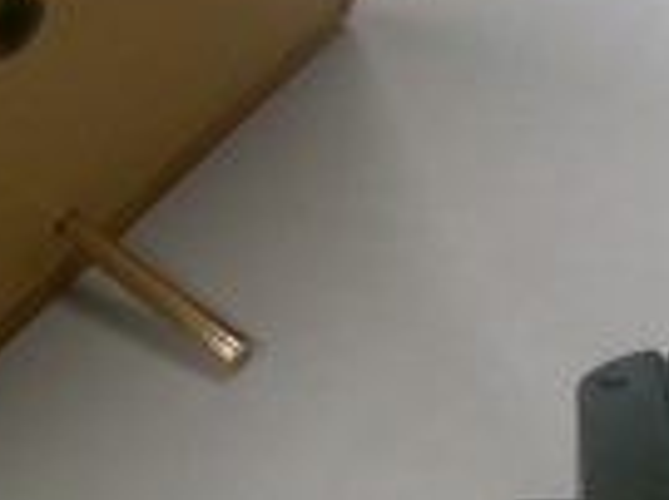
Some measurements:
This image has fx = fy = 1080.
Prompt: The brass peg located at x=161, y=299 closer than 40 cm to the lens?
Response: Yes.

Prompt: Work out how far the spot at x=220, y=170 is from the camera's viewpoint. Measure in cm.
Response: 23.5 cm.

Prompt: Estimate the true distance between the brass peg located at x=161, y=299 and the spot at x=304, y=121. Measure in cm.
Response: 5.6 cm.

